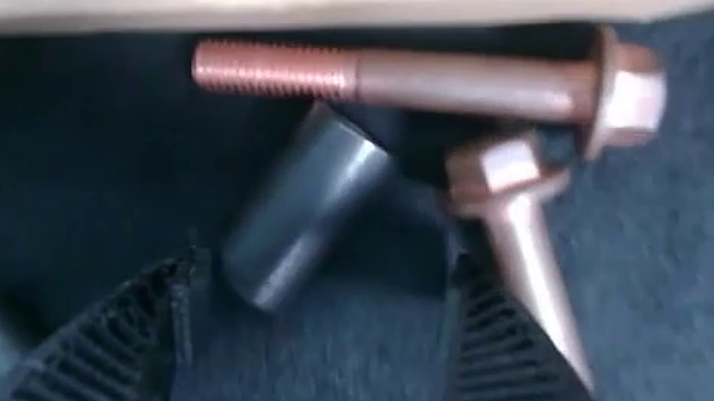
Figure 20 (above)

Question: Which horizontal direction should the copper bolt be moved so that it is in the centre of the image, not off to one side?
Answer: left

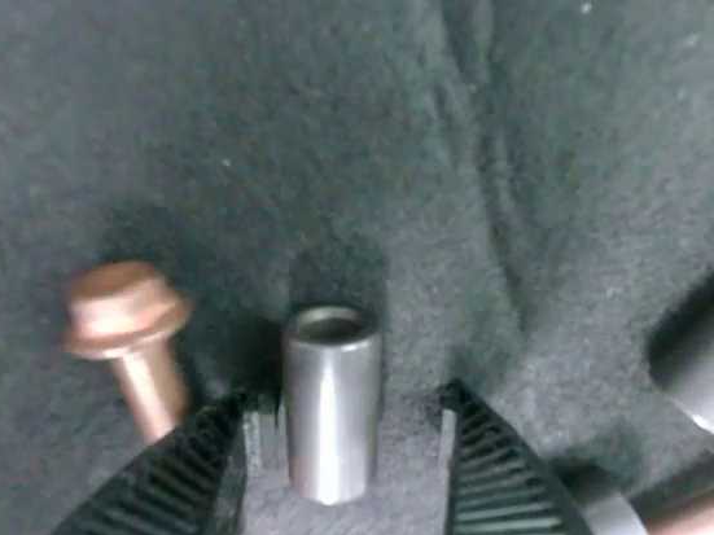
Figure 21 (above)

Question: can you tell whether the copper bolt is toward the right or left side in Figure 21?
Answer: left

